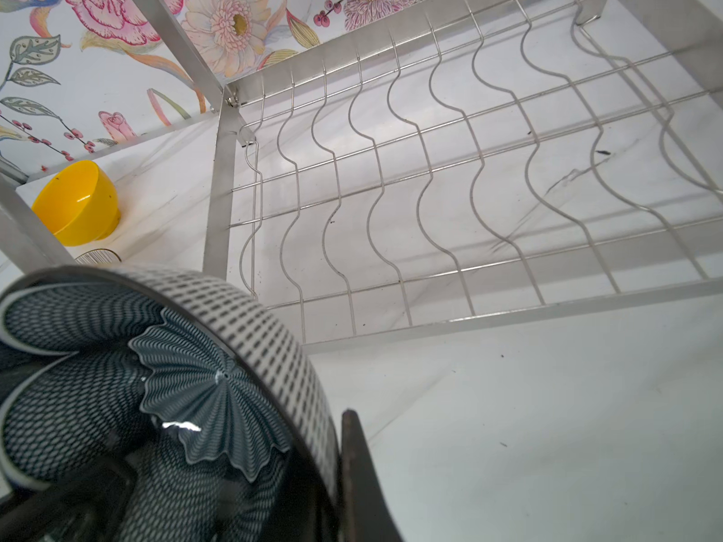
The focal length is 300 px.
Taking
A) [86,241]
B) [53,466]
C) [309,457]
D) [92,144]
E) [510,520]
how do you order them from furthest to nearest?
[92,144] → [86,241] → [510,520] → [53,466] → [309,457]

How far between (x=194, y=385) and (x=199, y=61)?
0.971 ft

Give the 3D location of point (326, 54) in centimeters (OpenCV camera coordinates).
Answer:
(-3.8, -21.2, 30.5)

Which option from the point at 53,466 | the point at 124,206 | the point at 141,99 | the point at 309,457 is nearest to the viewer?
the point at 309,457

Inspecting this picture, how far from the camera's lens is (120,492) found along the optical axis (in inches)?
3.92

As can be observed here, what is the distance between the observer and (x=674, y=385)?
20.5 cm

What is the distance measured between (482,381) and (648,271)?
0.127 meters

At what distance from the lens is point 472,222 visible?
10.00 inches

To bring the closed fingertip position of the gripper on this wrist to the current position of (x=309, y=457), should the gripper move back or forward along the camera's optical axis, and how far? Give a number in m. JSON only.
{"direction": "back", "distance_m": 0.031}

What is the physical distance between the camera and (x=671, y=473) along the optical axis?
0.191 metres

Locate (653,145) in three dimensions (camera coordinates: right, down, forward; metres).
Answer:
(0.212, -0.087, 0.247)

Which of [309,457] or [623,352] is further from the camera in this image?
[623,352]

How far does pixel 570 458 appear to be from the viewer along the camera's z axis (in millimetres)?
201

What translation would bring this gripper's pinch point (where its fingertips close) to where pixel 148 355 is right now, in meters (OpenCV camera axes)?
(-0.068, -0.016, 0.012)

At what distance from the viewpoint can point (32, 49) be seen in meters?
0.348

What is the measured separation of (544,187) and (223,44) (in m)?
0.421

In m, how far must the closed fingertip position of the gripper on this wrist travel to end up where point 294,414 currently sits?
0.038

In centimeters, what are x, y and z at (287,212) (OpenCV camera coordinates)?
(-7.7, -5.7, 29.8)

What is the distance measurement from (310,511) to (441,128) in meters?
0.300

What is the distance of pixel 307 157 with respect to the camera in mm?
328

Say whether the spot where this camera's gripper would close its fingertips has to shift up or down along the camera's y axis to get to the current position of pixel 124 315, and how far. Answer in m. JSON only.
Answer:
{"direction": "up", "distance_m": 0.032}

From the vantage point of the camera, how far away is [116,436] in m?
0.105

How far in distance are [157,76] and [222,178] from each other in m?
0.288

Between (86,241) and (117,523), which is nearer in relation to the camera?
(117,523)

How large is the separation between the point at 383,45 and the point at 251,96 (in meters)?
0.151

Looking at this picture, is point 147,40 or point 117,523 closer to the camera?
point 117,523

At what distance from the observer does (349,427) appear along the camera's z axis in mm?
85
